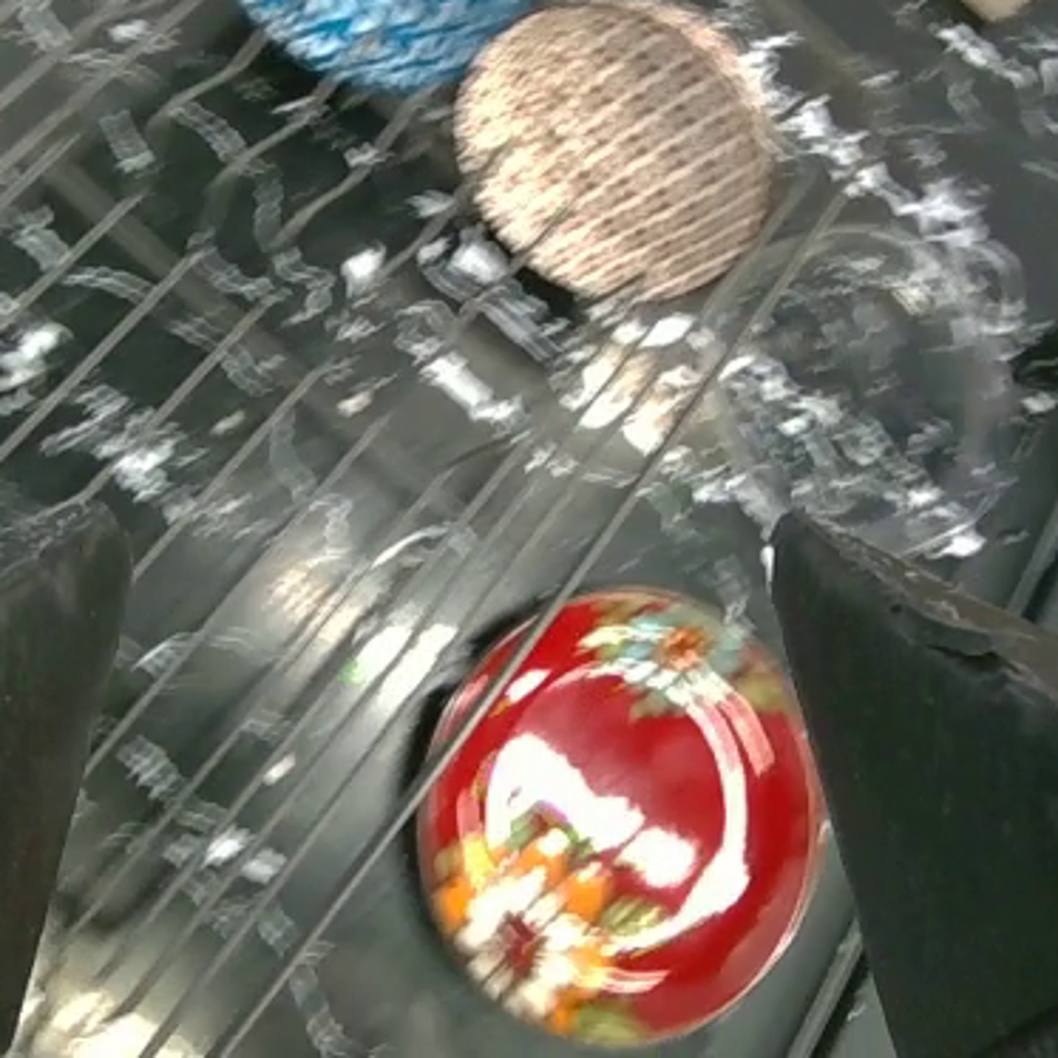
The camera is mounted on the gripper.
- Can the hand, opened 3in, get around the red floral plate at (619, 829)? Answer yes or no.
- no
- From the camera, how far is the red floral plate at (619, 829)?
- Estimated at 41.6cm.
